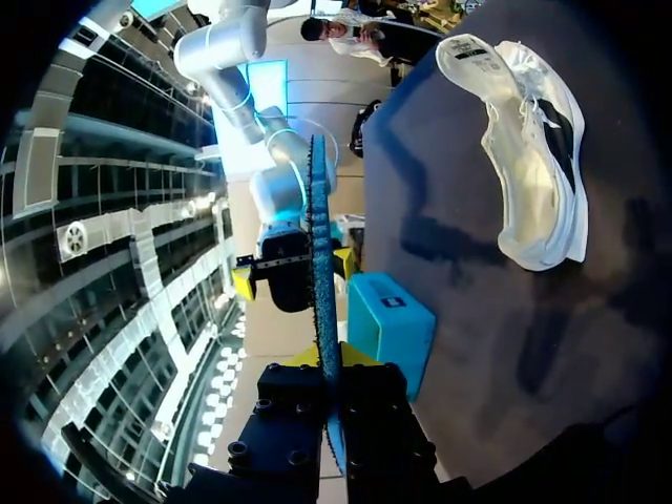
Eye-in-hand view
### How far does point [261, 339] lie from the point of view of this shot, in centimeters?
246.2 centimeters, roughly.

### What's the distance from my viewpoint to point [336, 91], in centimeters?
Point [336, 91] sits about 176.7 centimeters away.

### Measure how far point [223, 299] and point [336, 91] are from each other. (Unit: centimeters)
Just about 683.5 centimeters.

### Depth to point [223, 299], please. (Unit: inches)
It's roughly 261.0 inches from the lens.

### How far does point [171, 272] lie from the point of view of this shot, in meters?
Approximately 4.516 meters.

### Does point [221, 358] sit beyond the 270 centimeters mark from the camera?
yep

